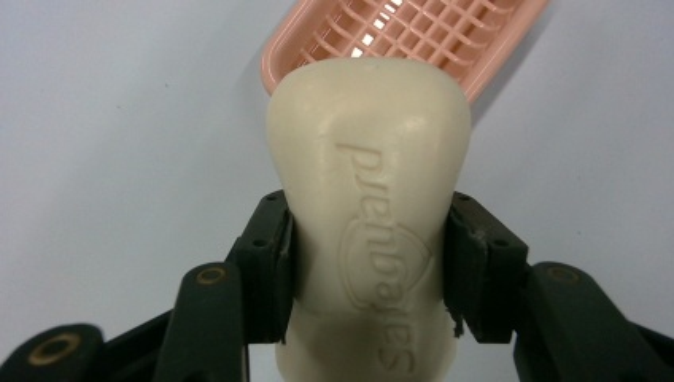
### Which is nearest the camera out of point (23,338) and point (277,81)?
point (277,81)

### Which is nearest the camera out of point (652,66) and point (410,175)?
point (410,175)

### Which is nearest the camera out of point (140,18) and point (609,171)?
point (609,171)

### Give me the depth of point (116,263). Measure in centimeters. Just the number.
18.3

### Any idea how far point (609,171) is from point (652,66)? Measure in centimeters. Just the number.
5.5

